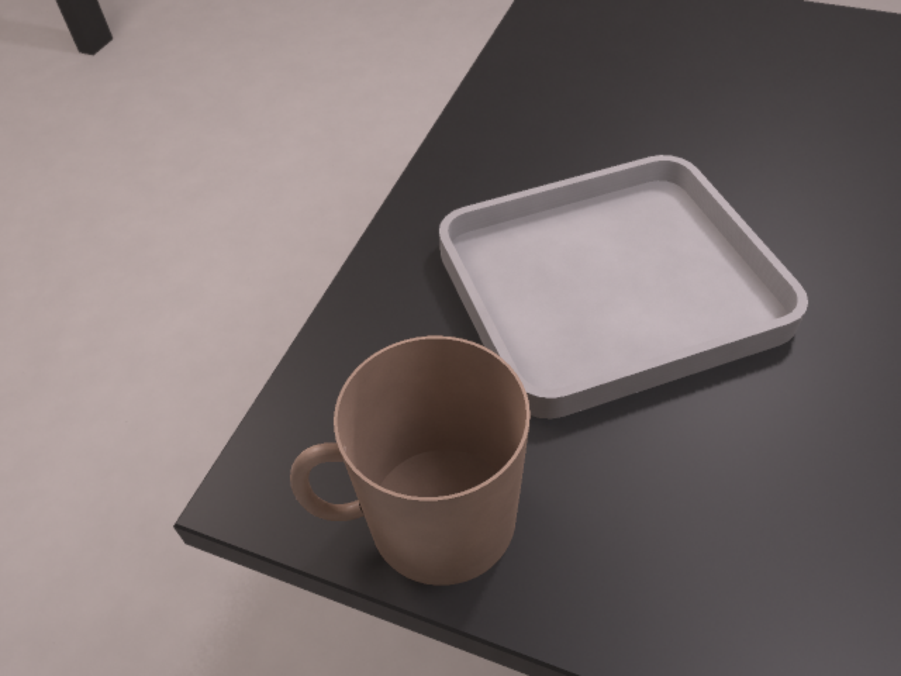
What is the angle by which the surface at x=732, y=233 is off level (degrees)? 88
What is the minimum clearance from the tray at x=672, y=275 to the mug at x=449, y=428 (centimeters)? 4.6
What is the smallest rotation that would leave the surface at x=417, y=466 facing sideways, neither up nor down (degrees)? 90
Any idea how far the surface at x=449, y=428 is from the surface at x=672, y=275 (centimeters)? 23.0
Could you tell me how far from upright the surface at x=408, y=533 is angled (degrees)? 2
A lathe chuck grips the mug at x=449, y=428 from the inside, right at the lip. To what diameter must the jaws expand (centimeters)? 9.6
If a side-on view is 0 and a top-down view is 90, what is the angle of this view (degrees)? 51
